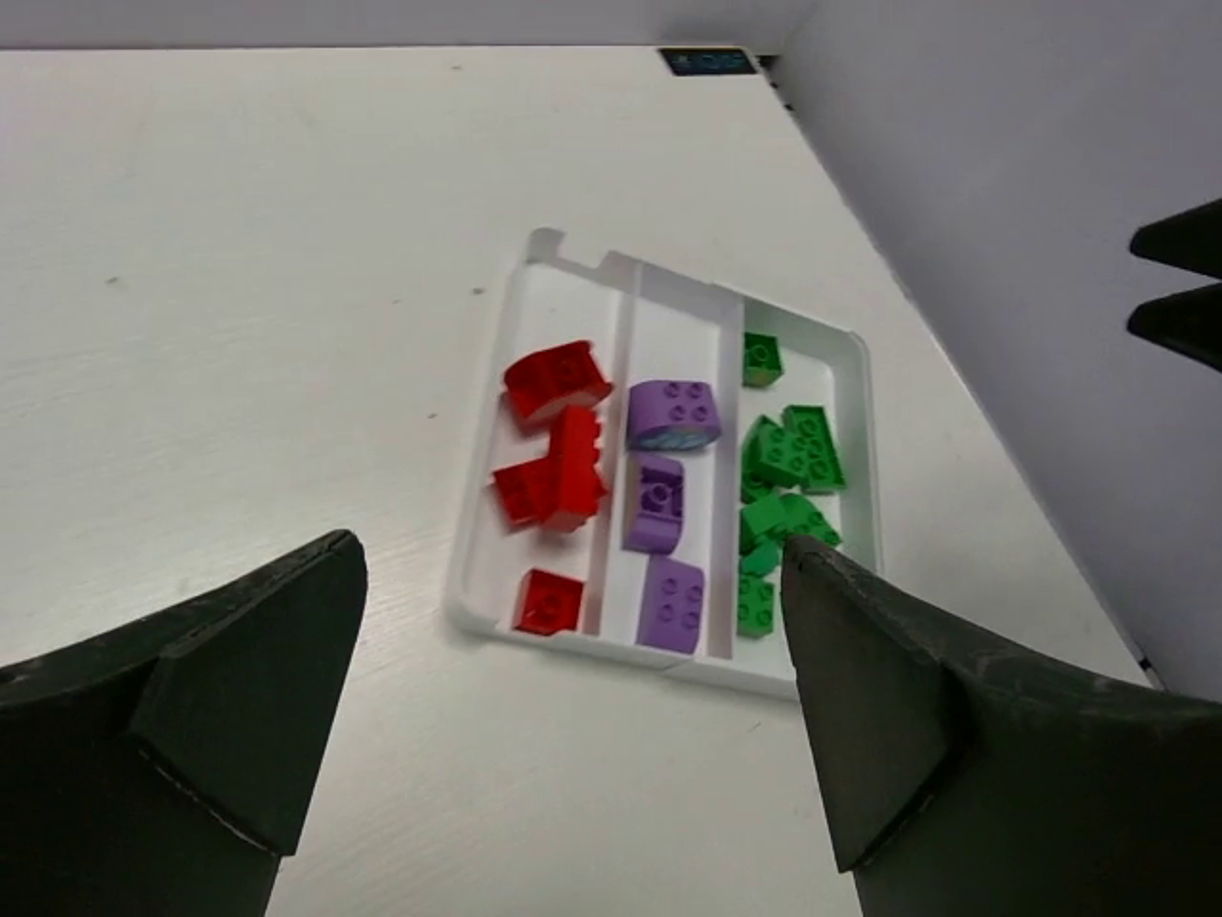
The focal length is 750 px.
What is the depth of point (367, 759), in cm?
36.3
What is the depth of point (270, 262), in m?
0.45
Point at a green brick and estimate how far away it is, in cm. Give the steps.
Position in the image: (804, 421)
Endpoints: (801, 406), (825, 491)
Apparent size = sqrt((825 - 801)^2 + (491 - 406)^2) = 88 px
Actual size: about 6.5 cm
Distance from the camera = focal length * actual size / apparent size = 750 * 6.5 / 88 = 55.4 cm
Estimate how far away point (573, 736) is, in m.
0.41
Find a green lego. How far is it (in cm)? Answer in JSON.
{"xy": [760, 352], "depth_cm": 54.0}
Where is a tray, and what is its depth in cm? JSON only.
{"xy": [655, 323], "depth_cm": 53.9}
